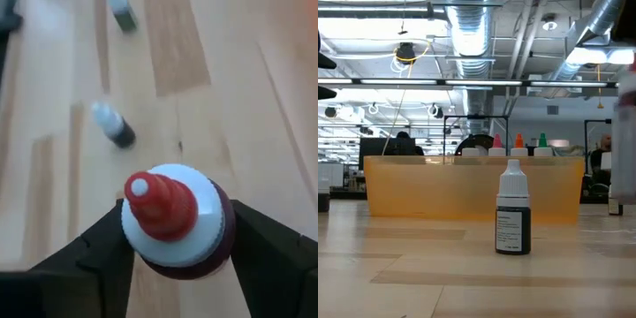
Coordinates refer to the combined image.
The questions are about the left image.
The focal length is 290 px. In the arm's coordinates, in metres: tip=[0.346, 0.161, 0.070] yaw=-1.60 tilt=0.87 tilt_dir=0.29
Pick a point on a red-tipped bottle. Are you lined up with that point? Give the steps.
Red-tipped bottle: pixel (174, 211)
Where the gripper would land if lowered vertically: (180, 209)
Error right in the picture ~ 0.007 m, ignoring height (the point only appears left of the landing spot because of the viewpoint)
Error up in the picture ~ -0.011 m
Picture right, in the arm's axes = (cos(yaw), sin(yaw)) = (cos(-1.60), sin(-1.60)) = (-0.029, -1.000)
Picture up, in the arm's axes = (-sin(yaw), cos(yaw)) = (1.000, -0.029)
Move = error right * picture right + error up * picture up = 0.007 * (-0.029, -1.000) + (-0.011) * (1.000, -0.029) = (-0.011, -0.007) m
Goal = tip + move = (0.346, 0.161) + (-0.011, -0.007) = (0.335, 0.154) m
Distance to move = sqrt((-0.011)**2 + (-0.007)**2) = 0.013 m
Lined up (within 0.02 m)? 0.013 < 0.02, so yes
